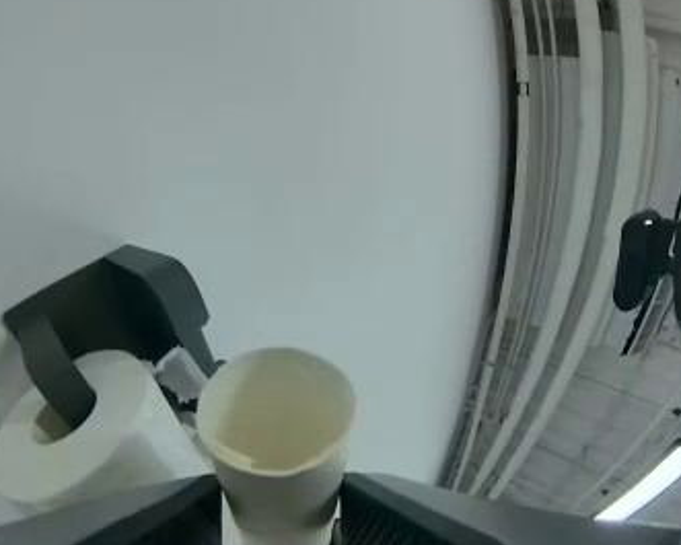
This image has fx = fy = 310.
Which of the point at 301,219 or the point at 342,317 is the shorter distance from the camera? point at 301,219
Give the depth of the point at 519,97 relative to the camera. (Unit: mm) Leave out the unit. 1163
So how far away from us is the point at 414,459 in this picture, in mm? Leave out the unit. 1280
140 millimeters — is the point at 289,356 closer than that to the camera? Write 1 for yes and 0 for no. 1
